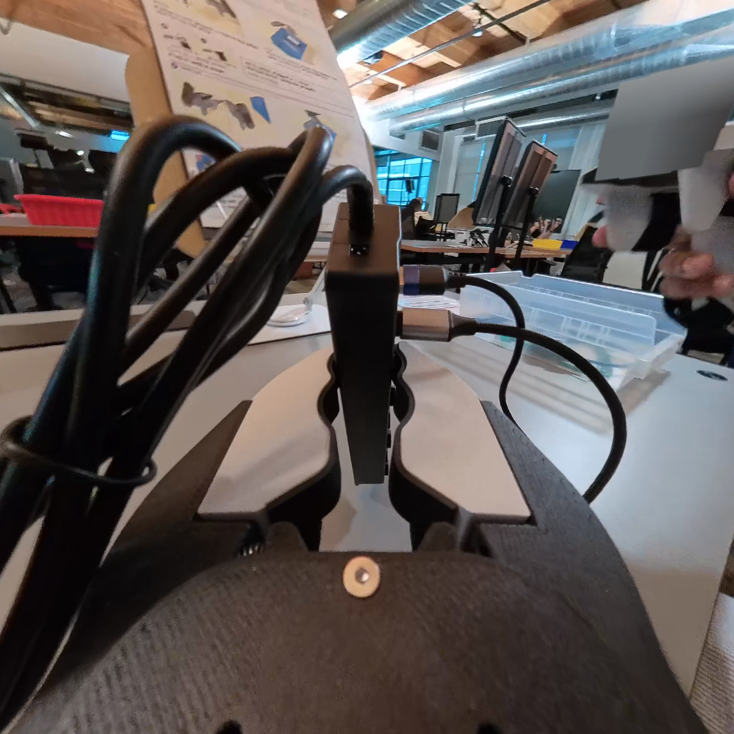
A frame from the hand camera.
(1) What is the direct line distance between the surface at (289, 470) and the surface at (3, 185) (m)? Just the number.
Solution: 3.558
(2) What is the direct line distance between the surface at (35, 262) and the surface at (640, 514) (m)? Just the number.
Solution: 2.153
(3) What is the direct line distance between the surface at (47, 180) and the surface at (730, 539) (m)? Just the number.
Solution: 3.092
